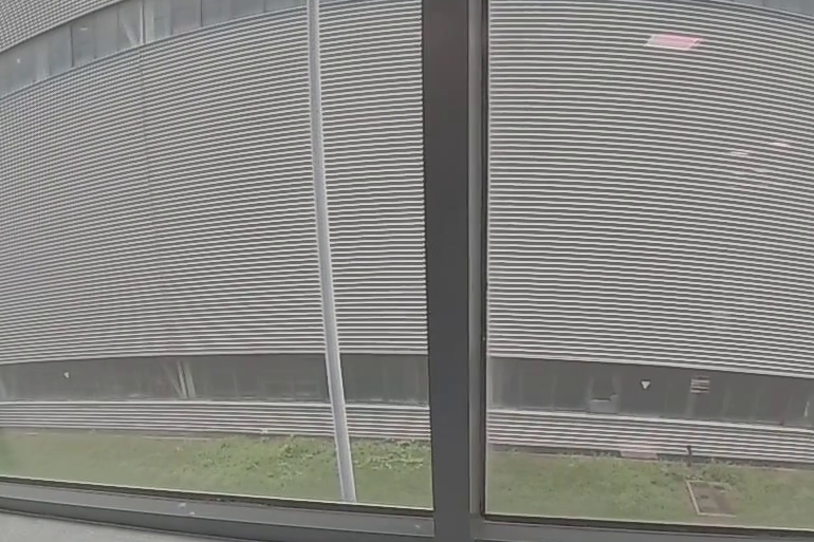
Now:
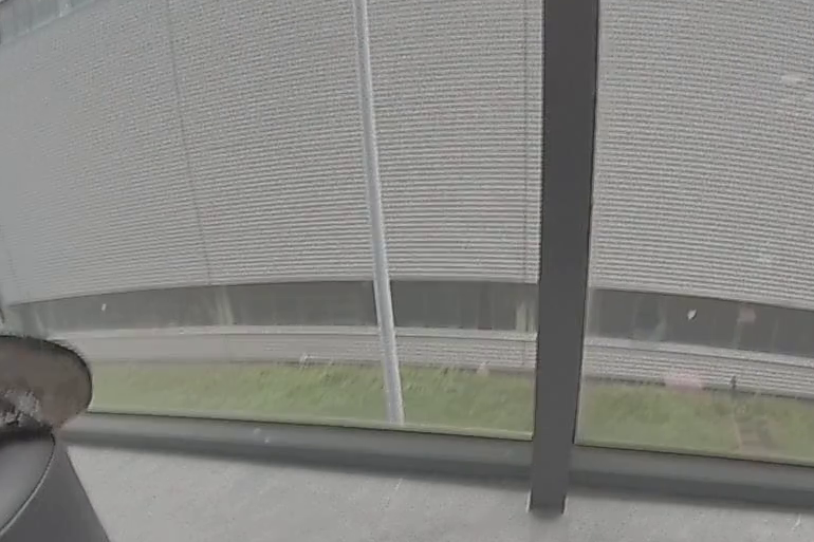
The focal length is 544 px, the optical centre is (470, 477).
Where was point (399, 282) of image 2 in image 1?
[351, 356]
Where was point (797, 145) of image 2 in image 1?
[741, 215]
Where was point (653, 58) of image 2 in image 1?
[601, 136]
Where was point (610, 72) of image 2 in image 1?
[559, 150]
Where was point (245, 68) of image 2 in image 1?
[209, 142]
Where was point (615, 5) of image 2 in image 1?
[564, 86]
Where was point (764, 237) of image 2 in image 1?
[712, 305]
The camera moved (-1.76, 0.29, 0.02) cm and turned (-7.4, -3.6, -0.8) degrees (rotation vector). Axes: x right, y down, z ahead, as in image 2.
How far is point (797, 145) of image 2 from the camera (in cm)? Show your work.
Same point in image 1: (741, 215)
Lens distortion: too large to triangulate
Estimated depth ≈ 74.0 cm
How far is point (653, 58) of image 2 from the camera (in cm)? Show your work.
Same point in image 1: (601, 136)
Lens distortion: too large to triangulate
Estimated depth ≈ 70.7 cm
